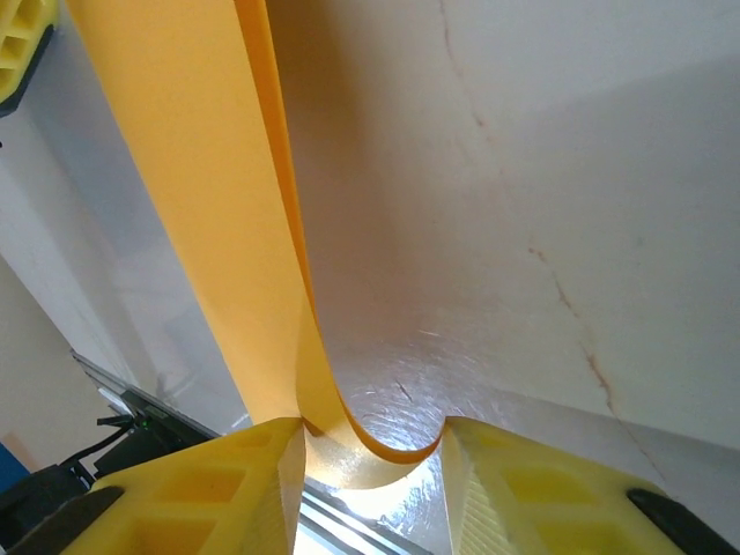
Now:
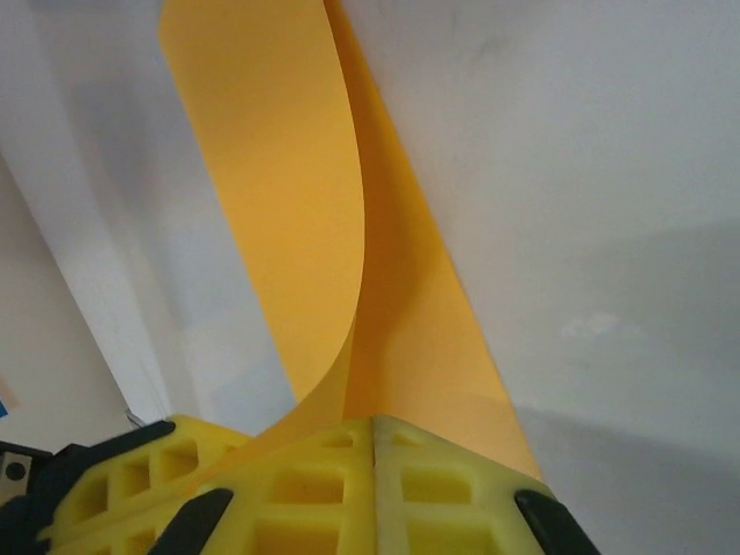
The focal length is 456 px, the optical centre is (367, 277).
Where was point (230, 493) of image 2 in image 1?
on the gripper
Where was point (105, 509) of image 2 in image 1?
out of view
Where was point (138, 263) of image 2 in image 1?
[29, 167]
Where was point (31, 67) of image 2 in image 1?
out of view
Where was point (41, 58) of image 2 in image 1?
out of view
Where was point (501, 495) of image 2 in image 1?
on the gripper
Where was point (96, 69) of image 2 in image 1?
out of view
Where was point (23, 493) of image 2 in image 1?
out of view
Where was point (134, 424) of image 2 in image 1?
[81, 363]
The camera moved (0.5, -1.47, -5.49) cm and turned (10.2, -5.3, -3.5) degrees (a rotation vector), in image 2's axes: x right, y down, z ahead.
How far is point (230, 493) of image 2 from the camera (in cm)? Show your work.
Match in image 1: it moves with the camera, so can't triangulate
Estimated depth ~ 6.3 cm
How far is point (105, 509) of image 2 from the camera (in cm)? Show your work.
Match in image 1: out of view, so can't triangulate
Estimated depth ~ 12.1 cm
